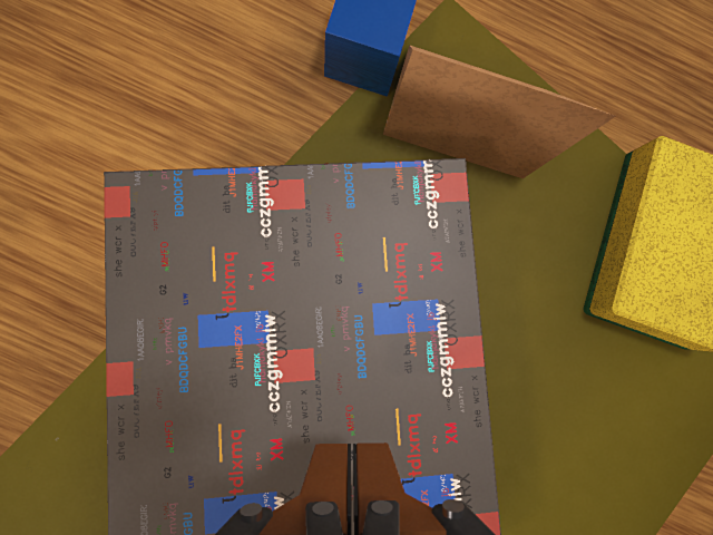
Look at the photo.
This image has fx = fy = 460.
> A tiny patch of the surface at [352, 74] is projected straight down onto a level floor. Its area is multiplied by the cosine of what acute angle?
90°
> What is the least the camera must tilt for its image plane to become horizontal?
8°
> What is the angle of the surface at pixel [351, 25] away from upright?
90°
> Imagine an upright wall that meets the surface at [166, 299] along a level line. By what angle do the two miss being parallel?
90°
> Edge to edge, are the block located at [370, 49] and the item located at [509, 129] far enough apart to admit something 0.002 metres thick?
yep
